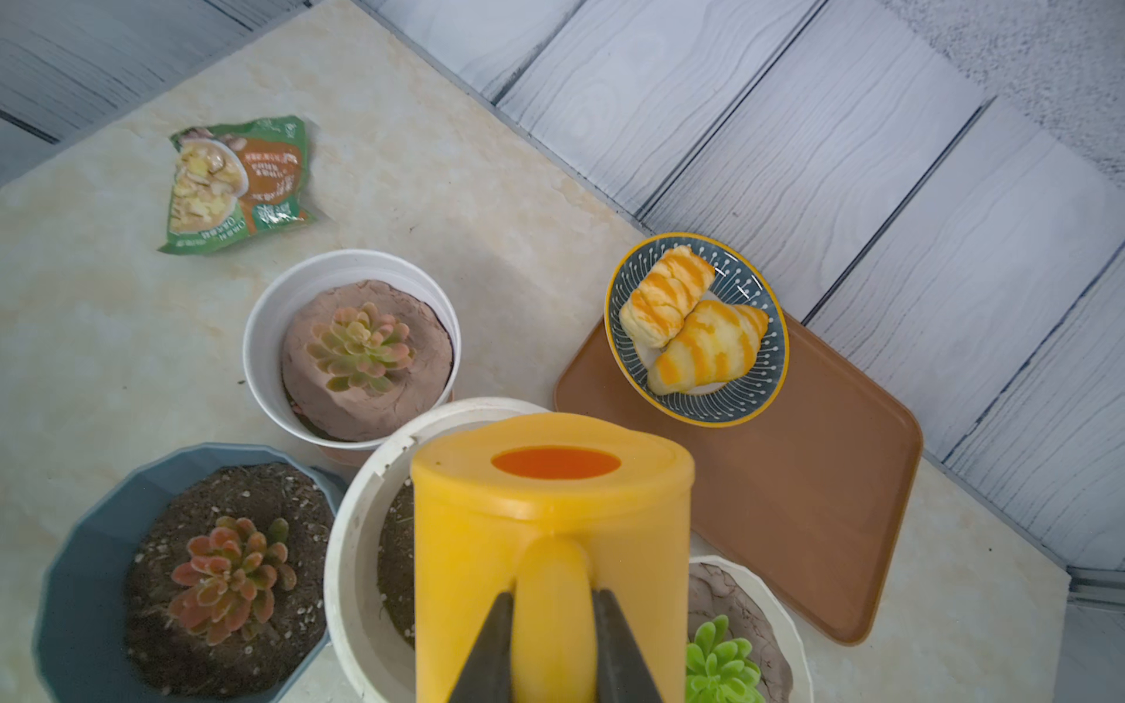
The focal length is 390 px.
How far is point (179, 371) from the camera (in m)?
0.374
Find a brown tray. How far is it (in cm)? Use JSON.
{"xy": [806, 474], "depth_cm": 39.3}
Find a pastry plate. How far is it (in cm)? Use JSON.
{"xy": [740, 399], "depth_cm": 36.9}
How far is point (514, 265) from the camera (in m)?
0.418
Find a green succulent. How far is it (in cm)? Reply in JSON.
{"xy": [357, 350], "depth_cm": 28.6}
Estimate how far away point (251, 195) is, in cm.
39.5
